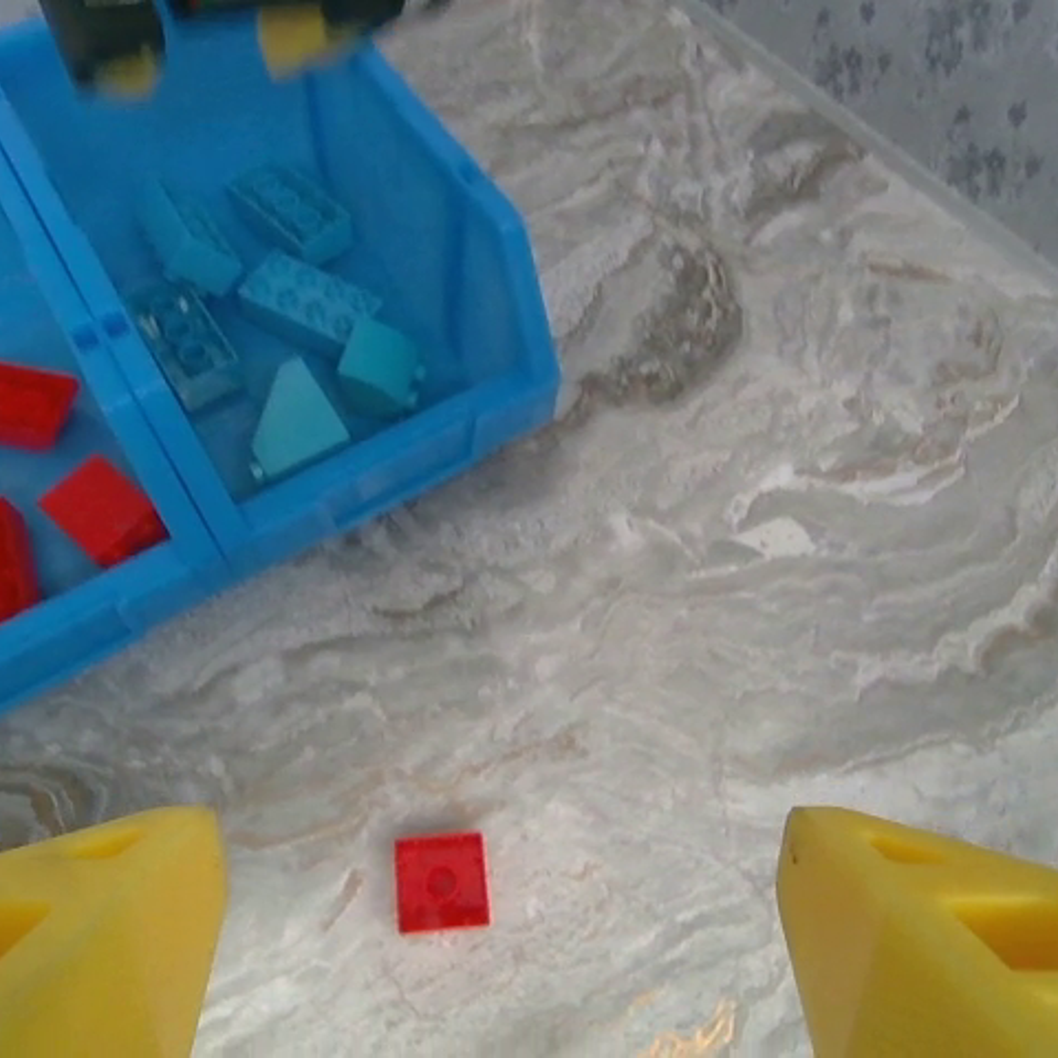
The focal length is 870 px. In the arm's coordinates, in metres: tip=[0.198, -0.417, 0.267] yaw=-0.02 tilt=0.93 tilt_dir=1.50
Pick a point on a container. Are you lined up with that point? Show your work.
Container: at (501, 331)
Spot straight below the gripper: (464, 946)
Gap right in the image ≈ 0.011 m
Gap up in the image ≈ 0.227 m
Image right, in the arm's axes = (cos(yaw), sin(yaw)) = (cos(-0.02), sin(-0.02)) = (1.000, -0.020)
Image up, in the arm's axes = (-sin(yaw), cos(yaw)) = (0.020, 1.000)
Move = gap right × image right + gap up × image up = 0.011 × (1.000, -0.020) + 0.227 × (0.020, 1.000) = (0.016, 0.227) m
Goal = tip + move = (0.198, -0.417) + (0.016, 0.227) = (0.214, -0.190) m
Length of the move = √(0.016² + 0.227²) = 0.228 m
Lined up (within 0.02 m)? 0.228 ≥ 0.02, so no
